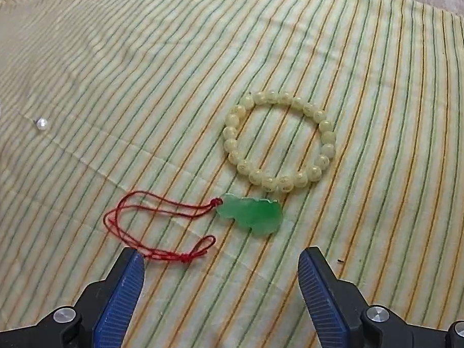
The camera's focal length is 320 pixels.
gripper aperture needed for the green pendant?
0.6 inches
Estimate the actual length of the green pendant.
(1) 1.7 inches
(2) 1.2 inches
(2)
